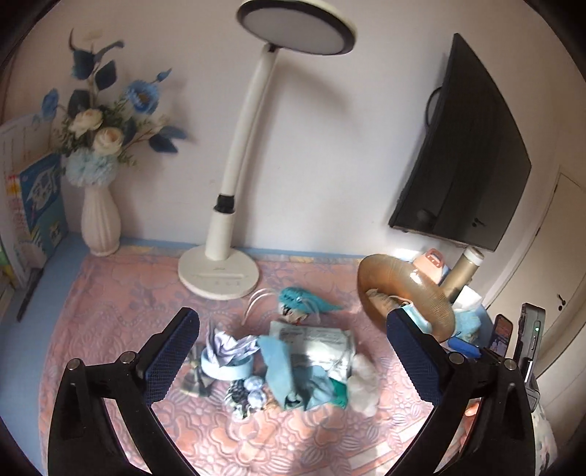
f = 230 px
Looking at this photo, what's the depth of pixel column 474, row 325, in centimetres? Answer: Roughly 43.8 cm.
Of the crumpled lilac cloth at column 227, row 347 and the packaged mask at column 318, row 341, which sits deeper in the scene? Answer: The more distant is the packaged mask.
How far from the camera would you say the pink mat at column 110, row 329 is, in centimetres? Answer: It's roughly 23.5 cm from the lens.
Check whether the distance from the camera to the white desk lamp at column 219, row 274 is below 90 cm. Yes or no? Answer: Yes.
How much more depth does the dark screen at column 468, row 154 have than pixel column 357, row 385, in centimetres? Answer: Depth difference is 17.6 cm.
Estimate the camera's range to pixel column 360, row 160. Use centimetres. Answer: Close to 48.5 cm.
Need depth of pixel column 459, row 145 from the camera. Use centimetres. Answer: The camera is 40.3 cm from pixel column 459, row 145.
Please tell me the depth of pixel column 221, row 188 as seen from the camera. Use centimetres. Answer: I'd estimate 38.1 cm.
